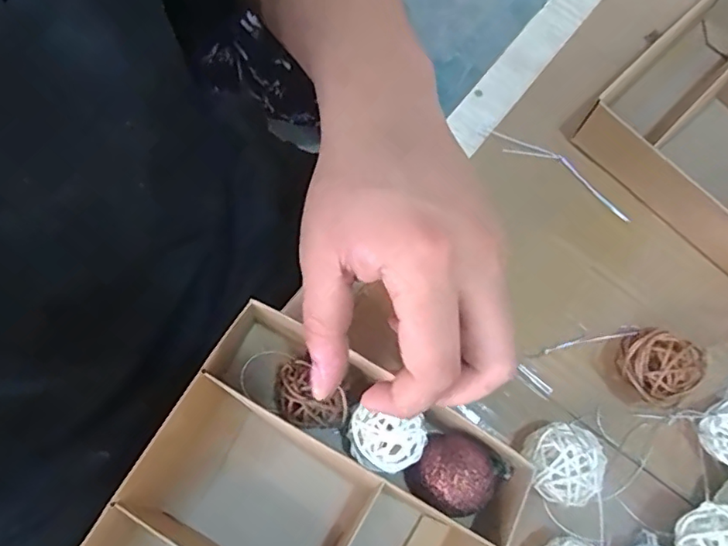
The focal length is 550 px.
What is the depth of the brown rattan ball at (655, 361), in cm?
30.2
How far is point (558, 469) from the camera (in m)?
0.27
